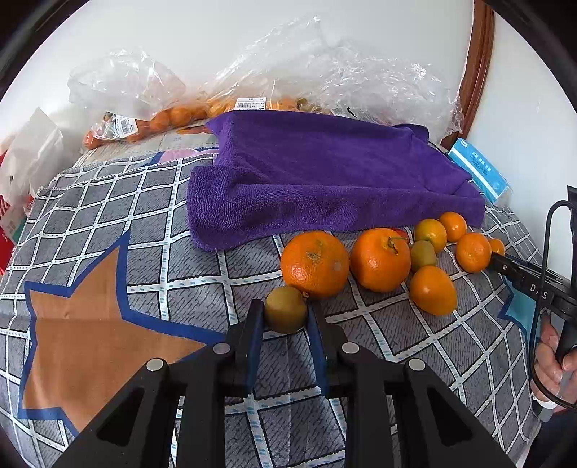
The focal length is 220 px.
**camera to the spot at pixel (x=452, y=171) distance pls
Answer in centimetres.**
25cm

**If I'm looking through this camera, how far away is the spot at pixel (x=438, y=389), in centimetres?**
5cm

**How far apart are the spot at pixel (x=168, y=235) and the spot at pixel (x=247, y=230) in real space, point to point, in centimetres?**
6cm

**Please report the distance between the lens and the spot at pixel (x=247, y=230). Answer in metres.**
0.15m

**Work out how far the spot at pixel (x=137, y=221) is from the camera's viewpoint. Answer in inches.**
6in

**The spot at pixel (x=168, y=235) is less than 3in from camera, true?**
no

